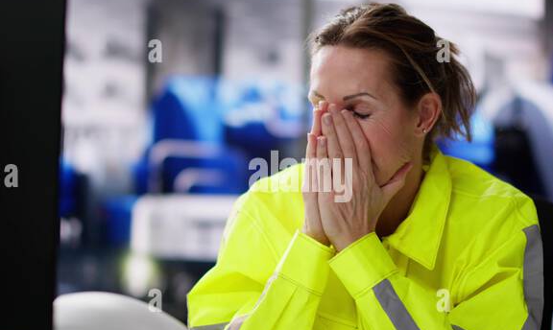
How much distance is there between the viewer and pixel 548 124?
407cm

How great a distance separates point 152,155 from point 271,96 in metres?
0.54

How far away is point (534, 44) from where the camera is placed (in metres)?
4.09

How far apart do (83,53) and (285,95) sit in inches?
34.0

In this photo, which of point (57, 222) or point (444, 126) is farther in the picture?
point (444, 126)

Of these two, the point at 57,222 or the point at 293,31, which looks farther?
the point at 293,31

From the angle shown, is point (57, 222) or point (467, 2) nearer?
point (57, 222)

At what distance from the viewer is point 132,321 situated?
118 cm

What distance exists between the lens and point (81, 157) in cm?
413

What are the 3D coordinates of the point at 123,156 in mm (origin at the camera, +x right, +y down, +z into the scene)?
(-620, -32, 4129)

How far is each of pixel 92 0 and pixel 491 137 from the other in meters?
1.71

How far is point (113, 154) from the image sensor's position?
4131 millimetres

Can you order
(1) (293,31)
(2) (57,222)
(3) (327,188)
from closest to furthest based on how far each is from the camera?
(2) (57,222) → (3) (327,188) → (1) (293,31)

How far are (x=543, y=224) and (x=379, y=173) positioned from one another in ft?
1.11

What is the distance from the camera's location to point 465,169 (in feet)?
6.75

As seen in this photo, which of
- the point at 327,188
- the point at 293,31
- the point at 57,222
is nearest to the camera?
the point at 57,222

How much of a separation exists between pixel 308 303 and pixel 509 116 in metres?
2.61

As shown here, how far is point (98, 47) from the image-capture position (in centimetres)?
418

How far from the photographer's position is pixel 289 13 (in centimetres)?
404

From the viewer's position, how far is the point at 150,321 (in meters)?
1.20

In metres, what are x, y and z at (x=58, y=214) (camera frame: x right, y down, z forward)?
(-0.24, 0.05, 1.12)

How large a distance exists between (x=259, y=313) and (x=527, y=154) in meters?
2.60

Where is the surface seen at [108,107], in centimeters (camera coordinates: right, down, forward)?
(-70, -23, 424)
